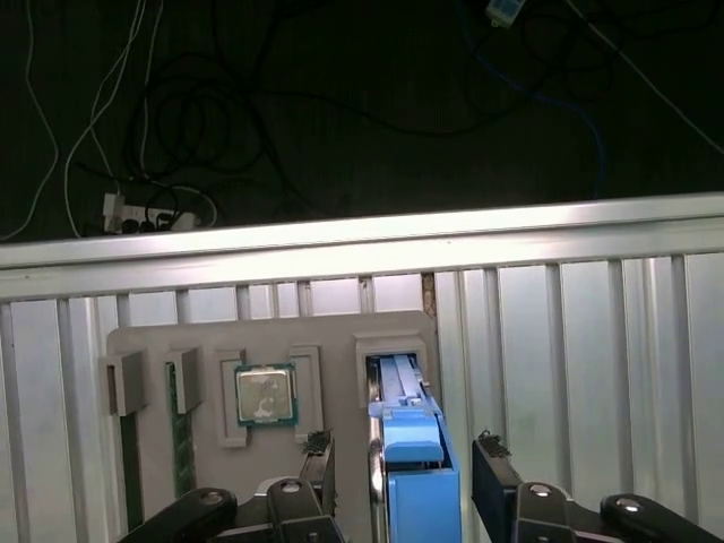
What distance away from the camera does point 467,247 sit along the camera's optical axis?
285 millimetres

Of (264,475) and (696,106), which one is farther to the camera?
(696,106)

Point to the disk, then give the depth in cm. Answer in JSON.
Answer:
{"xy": [414, 480], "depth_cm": 12.8}

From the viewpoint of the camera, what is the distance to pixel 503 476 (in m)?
0.115

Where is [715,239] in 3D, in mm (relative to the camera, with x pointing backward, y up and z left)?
(-280, 24, -224)

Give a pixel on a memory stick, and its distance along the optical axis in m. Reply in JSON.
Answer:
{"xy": [175, 441], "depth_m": 0.259}

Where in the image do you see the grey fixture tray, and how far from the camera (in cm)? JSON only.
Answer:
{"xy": [338, 335], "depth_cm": 27.9}

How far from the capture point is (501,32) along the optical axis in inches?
42.59

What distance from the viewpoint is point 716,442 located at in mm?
282

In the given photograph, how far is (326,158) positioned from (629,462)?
37.29 inches

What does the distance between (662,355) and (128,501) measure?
34.6 centimetres

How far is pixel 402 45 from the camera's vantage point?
1086 millimetres

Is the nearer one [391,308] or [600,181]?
[391,308]

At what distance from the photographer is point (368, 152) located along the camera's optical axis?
1095mm

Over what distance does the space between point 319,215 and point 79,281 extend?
0.829 m

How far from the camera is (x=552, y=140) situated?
1.090 meters

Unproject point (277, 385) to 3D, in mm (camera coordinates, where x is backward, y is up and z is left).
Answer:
(-268, -65, 50)

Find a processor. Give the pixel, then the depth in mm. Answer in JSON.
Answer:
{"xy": [266, 394], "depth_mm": 268}

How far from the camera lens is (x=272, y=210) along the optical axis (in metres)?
1.105

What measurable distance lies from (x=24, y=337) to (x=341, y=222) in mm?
222

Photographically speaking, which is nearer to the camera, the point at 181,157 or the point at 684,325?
the point at 684,325
